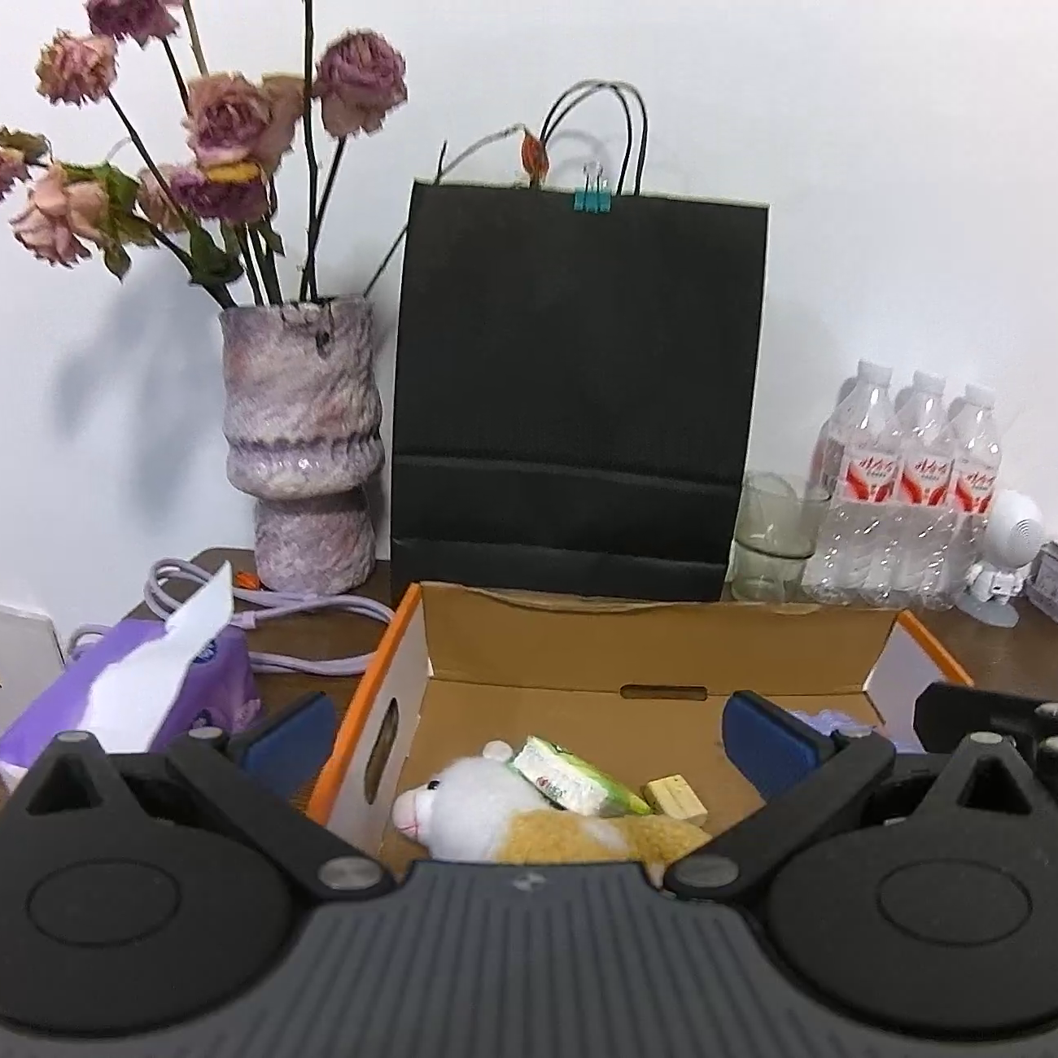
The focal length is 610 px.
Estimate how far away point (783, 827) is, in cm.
6.7
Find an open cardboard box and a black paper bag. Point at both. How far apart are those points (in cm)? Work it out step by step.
Open cardboard box: pixel (649, 644), depth: about 37.9 cm
Black paper bag: pixel (576, 383), depth: about 41.2 cm
Offset in the image plane: about 18.1 cm
Depth offset = 41.2 - 37.9 = 3.3 cm
Straight-line distance = sqrt(offset in the image plane^2 + depth offset^2) = sqrt(18.1^2 + 3.3^2) = 18.4 cm
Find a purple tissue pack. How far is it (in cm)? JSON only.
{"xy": [145, 692], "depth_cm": 22.2}
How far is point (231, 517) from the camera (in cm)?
59.1
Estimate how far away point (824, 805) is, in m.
0.07
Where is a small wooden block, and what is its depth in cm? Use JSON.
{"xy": [675, 796], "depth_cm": 29.2}
